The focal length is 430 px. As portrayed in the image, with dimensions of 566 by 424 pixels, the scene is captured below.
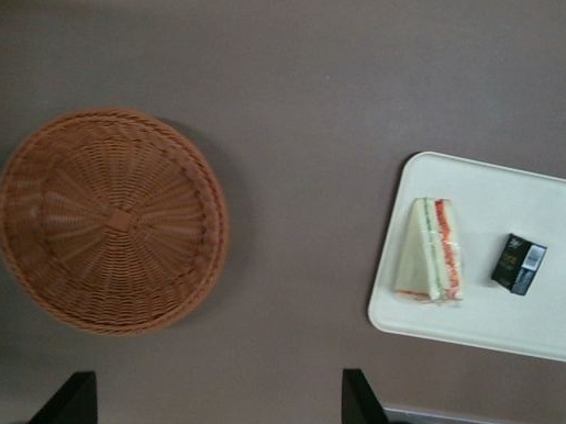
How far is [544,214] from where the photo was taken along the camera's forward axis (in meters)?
0.606

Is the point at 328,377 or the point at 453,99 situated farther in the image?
the point at 328,377

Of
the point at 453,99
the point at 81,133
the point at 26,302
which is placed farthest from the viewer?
the point at 26,302

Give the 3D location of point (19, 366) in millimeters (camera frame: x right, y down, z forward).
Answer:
(-390, 228, 628)

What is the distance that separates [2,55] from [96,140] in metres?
0.162

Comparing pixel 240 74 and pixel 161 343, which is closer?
pixel 240 74

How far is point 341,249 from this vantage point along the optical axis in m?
0.608

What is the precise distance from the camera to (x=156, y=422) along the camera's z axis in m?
0.653

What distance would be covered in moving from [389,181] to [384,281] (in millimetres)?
145

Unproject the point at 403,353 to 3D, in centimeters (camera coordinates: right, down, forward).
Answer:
(18.2, 21.2, 64.4)

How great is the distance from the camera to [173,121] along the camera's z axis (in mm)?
563

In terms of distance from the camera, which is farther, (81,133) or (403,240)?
(403,240)

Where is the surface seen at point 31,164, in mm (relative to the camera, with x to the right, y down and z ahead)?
(-316, -60, 528)

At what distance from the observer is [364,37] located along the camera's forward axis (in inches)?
21.67

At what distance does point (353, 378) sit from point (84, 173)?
0.518 m

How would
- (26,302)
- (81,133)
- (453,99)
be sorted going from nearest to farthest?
1. (81,133)
2. (453,99)
3. (26,302)

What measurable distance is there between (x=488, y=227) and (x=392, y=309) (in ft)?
0.588

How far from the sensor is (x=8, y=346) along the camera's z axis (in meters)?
0.621

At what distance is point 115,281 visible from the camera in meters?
0.589

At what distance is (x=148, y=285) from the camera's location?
0.590 m

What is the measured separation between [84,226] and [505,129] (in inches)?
23.17

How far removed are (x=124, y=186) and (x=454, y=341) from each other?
525 mm

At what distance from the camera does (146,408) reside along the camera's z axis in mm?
648
